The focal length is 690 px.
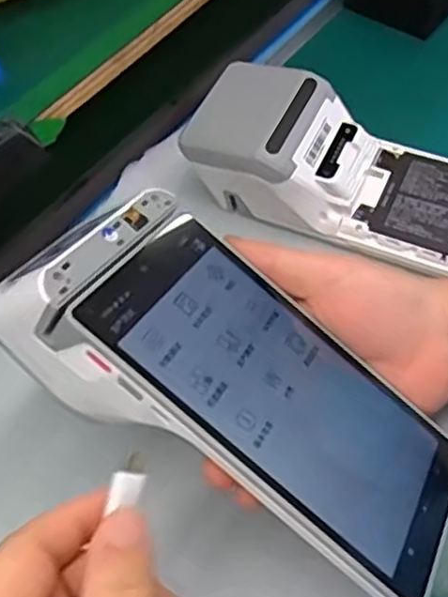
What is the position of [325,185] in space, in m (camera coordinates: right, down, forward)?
(0.058, -0.065, 0.383)

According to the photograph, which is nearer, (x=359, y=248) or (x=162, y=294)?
(x=162, y=294)

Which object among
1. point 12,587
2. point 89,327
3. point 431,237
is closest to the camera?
point 12,587

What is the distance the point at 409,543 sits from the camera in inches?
10.68

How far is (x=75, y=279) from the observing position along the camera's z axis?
0.855 ft

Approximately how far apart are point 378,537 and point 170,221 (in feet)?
0.492

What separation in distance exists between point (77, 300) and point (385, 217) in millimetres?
201

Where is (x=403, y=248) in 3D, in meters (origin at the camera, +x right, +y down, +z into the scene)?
(0.102, -0.029, 0.380)

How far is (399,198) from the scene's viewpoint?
0.392 metres

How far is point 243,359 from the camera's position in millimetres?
279

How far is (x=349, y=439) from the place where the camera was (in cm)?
28.4

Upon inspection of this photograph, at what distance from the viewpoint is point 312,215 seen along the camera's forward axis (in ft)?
1.292

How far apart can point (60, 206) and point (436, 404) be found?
11.47 inches

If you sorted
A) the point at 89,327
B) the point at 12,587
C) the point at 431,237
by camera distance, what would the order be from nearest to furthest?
the point at 12,587, the point at 89,327, the point at 431,237

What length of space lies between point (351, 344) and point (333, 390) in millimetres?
24

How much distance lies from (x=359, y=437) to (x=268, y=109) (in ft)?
0.634

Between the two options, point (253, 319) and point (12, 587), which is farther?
point (253, 319)

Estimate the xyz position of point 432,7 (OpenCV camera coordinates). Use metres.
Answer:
(0.149, -0.209, 0.462)

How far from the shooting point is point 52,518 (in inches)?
9.03

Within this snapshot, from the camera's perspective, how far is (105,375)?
26.0 centimetres

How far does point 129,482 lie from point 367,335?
123 mm

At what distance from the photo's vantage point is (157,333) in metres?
0.268

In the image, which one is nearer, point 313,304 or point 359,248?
point 313,304
